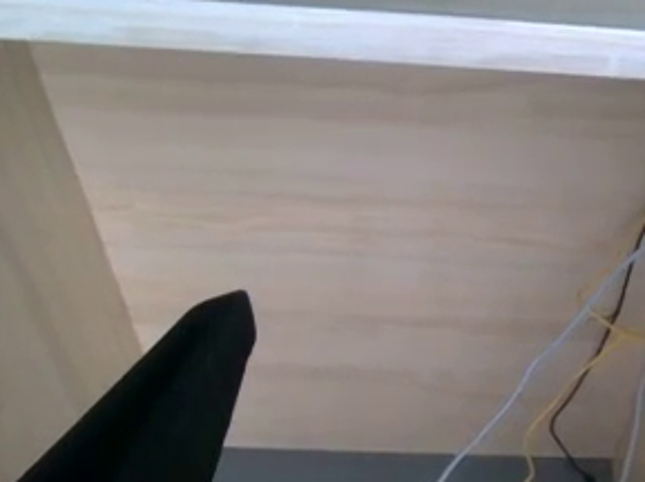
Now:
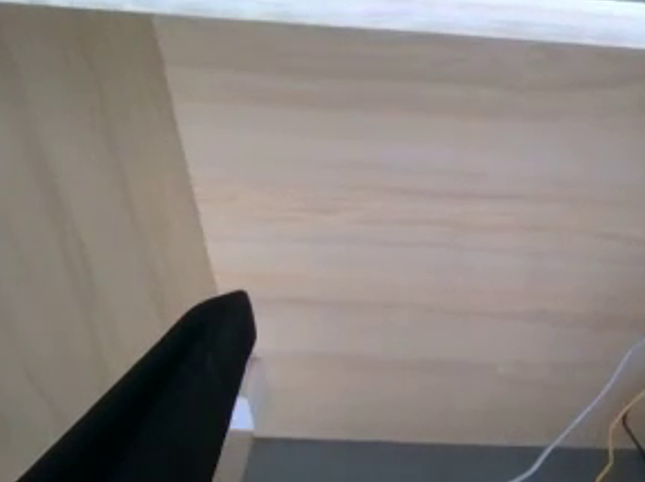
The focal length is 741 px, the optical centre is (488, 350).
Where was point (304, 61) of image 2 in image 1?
[180, 66]
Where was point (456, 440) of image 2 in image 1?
[384, 448]
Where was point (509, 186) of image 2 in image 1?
[407, 192]
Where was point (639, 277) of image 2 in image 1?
[551, 284]
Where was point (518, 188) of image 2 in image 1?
[416, 194]
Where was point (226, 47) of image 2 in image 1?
[98, 53]
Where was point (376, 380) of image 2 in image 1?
[295, 388]
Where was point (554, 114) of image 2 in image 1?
[443, 119]
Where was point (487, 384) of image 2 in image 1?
[409, 392]
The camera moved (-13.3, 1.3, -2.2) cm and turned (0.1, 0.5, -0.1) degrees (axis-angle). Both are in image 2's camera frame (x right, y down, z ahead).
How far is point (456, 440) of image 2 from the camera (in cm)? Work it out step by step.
Same point in image 1: (384, 448)
Lens distortion: small
Corrected for the turn = (384, 448) rotated by (-0.1, -0.5, 0.1) degrees = (377, 449)
Parallax in x = 377 - 456 = -79 px
Pixels from centre = 377 - 488 = -111 px
Depth = (focal length × move right - pixels from centre × move ahead) / parallax = (741 × (-13.3) - (-111) × (-2.2)) / (-79) = (-9855.3 - 244.2) / (-79) = -10099.5 / (-79) = 127.8 cm
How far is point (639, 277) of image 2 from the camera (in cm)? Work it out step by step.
Same point in image 1: (551, 284)
Lens distortion: small
Corrected for the turn = (551, 284) rotated by (-0.1, -0.5, 0.1) degrees = (545, 285)
Parallax in x = 545 - 639 = -94 px
Pixels from centre = 545 - 488 = 57 px
Depth = (focal length × move right - pixels from centre × move ahead) / parallax = (741 × (-13.3) - 57 × (-2.2)) / (-94) = (-9855.3 - (-125.4)) / (-94) = -9729.9 / (-94) = 103.5 cm
